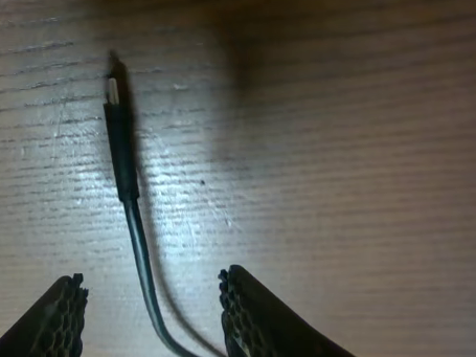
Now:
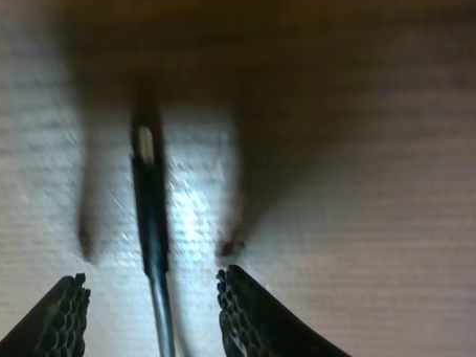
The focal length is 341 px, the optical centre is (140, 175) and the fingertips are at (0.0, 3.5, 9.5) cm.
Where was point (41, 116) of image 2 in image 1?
[32, 78]
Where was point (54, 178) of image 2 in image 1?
[46, 131]
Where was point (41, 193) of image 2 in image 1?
[35, 145]
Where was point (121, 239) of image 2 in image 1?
[104, 184]
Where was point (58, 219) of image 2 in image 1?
[50, 169]
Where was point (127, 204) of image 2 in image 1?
[106, 151]
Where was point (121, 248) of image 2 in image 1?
[105, 193]
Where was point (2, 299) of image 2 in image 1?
[5, 252]
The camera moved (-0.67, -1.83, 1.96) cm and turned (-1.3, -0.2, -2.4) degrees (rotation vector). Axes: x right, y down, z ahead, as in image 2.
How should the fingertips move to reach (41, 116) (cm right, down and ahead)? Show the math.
Same point in image 1: (32, 78)
Lens distortion: small
With the camera's turn undone = (32, 78) rotated by (1.3, 0.2, 2.4) degrees = (37, 65)
Parallax in y = 65 - 116 = -51 px
Pixels from centre = 65 - 175 = -110 px
Depth = (focal length * move down - pixels from centre * move ahead) / parallax = (341 * (-1.83) - (-110) * 1.96) / (-51) = (-624.03 - (-215.6)) / (-51) = -408.43 / (-51) = 8.0 cm
Right of the camera = (x - centre x) * depth / focal length = (41 - 140) * 8.0 / 341 = -2.3 cm
Down from the camera = (y - centre y) * depth / focal length = (116 - 175) * 8.0 / 341 = -1.4 cm
Offset = (right, down, depth) - fingertips = (-2.3, -1.4, 8.0) - (0.0, 3.5, 9.5) = (-2.3, -4.9, -1.5) cm
Would the fingertips close on that exact spot? no
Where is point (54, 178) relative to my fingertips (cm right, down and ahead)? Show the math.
Same point in image 1: (46, 131)
Lens distortion: small
With the camera's turn undone = (46, 131) rotated by (1.3, 0.2, 2.4) degrees = (49, 119)
Parallax in y = 119 - 178 = -59 px
Pixels from centre = 119 - 175 = -56 px
Depth = (focal length * move down - pixels from centre * move ahead) / parallax = (341 * (-1.83) - (-56) * 1.96) / (-59) = (-624.03 - (-109.76)) / (-59) = -514.27 / (-59) = 8.7 cm
Right of the camera = (x - centre x) * depth / focal length = (54 - 140) * 8.7 / 341 = -2.2 cm
Down from the camera = (y - centre y) * depth / focal length = (178 - 175) * 8.7 / 341 = 0.1 cm
Offset = (right, down, depth) - fingertips = (-2.2, 0.1, 8.7) - (0.0, 3.5, 9.5) = (-2.2, -3.4, -0.8) cm
Would the fingertips close on that exact spot? no
